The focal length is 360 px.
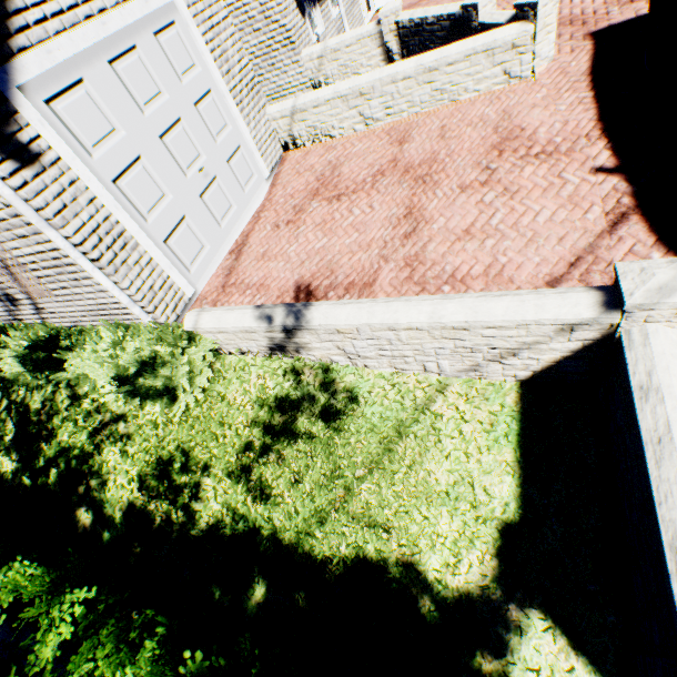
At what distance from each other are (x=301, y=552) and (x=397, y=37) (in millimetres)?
9860

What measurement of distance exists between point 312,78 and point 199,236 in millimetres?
6071

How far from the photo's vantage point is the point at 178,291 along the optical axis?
5.21m

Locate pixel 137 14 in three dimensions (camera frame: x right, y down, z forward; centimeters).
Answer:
(-264, -423, 464)

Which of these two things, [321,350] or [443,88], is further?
[443,88]

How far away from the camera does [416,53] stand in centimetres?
771

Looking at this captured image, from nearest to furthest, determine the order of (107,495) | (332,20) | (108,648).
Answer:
(108,648) < (107,495) < (332,20)

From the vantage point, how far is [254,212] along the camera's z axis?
23.1 feet

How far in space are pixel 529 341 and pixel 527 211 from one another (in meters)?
2.29

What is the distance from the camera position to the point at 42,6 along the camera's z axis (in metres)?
3.66

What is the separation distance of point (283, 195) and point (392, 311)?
15.1ft

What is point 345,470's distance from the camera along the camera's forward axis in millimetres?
3921

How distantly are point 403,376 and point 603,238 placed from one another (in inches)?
114

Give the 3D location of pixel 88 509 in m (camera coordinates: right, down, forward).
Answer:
(-3.59, 2.46, 5.01)

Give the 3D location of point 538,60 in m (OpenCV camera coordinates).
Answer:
(3.14, -4.36, 5.66)

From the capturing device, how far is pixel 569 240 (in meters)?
4.41

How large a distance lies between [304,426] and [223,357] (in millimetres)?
1569

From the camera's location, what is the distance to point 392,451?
3.93 meters

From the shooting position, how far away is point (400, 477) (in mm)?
3794

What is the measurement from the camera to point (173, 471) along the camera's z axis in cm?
462

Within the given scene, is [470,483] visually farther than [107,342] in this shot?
No

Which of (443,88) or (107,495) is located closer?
(107,495)

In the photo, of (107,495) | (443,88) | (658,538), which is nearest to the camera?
(658,538)
